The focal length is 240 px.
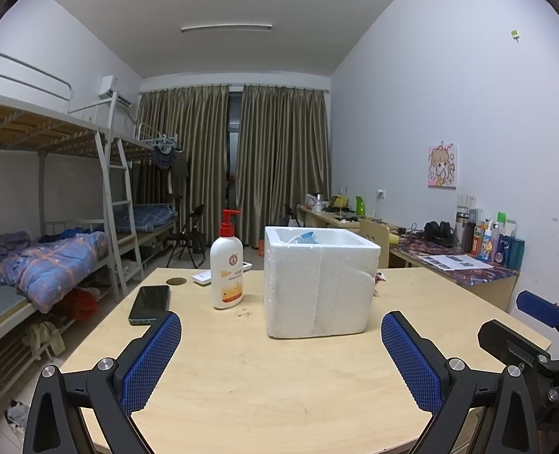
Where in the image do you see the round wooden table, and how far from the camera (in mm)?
[279,384], 259 mm

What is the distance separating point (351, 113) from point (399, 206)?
1.678 meters

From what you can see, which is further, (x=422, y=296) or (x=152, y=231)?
(x=152, y=231)

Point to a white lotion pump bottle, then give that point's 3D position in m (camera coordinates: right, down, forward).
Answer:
(227, 268), at (-0.100, 0.078, 0.449)

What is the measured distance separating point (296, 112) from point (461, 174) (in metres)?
3.067

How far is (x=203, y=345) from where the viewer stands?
1.086ft

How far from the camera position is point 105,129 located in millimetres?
1418

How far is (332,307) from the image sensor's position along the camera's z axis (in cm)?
36.1

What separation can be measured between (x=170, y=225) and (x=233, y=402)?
11.388 ft

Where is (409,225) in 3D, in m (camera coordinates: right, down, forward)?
(1.052, -0.027, 1.747)

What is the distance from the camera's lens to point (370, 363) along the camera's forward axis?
295mm

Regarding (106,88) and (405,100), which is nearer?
(405,100)

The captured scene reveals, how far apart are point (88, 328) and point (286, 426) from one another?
177.1 centimetres

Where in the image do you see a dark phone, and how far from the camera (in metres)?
[150,303], 0.421 metres

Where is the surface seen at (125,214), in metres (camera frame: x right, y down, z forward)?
(-2.219, -0.211, 2.952)

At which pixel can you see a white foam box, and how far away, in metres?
(320, 283), 0.351 metres

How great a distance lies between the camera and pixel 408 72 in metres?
1.538

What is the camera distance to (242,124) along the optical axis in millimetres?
3581

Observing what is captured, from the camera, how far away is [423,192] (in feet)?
5.151

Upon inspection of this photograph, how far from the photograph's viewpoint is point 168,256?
3122 millimetres

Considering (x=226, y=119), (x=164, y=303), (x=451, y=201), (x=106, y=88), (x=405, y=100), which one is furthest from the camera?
(x=226, y=119)
